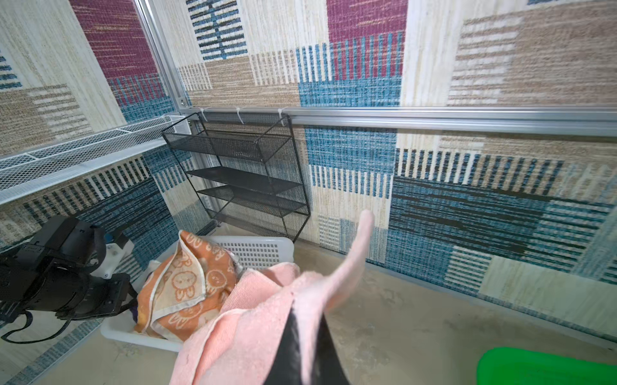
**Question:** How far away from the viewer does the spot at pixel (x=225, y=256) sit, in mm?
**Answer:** 546

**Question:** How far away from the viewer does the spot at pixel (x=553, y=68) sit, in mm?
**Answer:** 291

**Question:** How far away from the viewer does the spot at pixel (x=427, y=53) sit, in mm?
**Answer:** 346

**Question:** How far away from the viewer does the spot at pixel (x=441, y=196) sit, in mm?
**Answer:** 452

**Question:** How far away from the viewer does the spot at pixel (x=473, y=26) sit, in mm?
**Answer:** 307

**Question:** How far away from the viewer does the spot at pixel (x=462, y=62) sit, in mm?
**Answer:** 331

